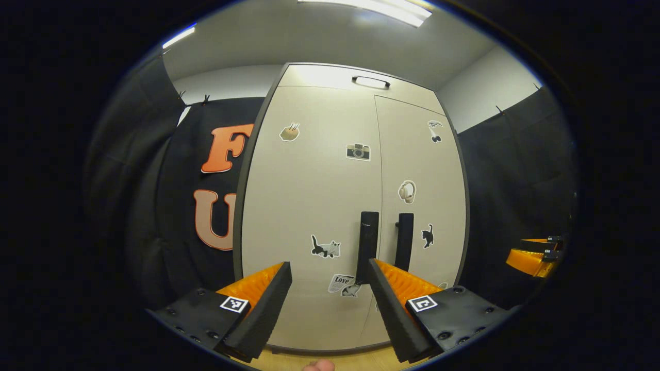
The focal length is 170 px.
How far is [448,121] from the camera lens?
0.362 metres

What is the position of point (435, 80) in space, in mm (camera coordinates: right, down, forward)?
(1095, -1251, 1050)

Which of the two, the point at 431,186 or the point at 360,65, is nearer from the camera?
the point at 431,186

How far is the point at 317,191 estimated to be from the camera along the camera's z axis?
0.280m

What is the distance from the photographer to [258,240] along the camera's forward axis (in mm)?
251

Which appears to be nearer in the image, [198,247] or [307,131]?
[307,131]

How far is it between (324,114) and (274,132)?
114mm

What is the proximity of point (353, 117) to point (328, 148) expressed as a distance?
0.107 meters

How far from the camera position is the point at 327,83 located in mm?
356

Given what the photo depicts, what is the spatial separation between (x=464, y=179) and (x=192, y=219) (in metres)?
1.108

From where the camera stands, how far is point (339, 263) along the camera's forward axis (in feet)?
0.831

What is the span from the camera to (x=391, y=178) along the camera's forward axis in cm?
29.9

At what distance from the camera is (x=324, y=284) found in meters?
0.242

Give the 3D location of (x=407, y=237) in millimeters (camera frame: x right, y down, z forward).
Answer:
(135, 95, 247)

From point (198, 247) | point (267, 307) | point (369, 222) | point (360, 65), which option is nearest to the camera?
point (267, 307)

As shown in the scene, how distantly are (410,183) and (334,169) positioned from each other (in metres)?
0.156

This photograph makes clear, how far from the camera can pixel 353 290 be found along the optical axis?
24.2 cm

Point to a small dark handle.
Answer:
(371,82)
